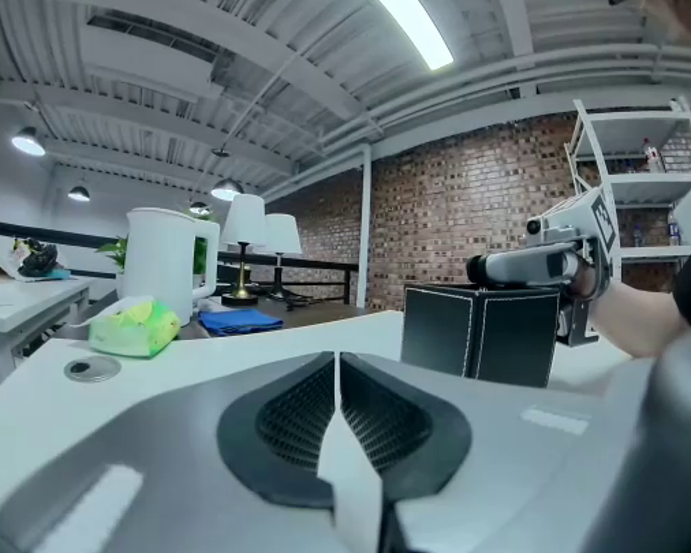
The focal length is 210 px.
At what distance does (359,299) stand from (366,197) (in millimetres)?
1379

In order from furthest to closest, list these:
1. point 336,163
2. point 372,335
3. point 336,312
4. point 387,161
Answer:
point 336,163 → point 387,161 → point 336,312 → point 372,335

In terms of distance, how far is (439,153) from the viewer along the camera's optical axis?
6.978ft

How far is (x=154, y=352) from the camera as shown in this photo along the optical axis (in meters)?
0.203

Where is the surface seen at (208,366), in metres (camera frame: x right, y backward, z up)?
(-0.167, -0.220, -0.117)

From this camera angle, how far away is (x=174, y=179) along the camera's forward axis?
3.531 metres

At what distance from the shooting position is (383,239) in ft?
8.450

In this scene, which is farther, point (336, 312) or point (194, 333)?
point (336, 312)

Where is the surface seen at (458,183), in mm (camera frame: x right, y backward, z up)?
(1281, -2018, 1012)

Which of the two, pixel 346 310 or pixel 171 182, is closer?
pixel 346 310

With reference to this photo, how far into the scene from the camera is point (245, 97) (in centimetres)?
177.5

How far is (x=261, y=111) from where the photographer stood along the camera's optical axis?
6.572 feet

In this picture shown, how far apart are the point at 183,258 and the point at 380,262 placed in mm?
2371

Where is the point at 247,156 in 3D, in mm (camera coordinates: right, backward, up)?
(-1745, -3064, 2121)

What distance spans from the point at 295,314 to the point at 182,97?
2875 millimetres

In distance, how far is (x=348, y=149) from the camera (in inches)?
109.92

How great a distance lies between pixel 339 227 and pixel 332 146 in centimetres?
122.0

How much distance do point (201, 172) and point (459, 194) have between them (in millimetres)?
5392

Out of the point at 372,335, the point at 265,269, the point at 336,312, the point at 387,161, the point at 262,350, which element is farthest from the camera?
the point at 265,269

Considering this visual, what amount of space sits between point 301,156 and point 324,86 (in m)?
2.080

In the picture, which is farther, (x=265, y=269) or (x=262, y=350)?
(x=265, y=269)

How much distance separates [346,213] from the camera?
3.014 m

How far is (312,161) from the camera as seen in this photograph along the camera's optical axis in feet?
12.012
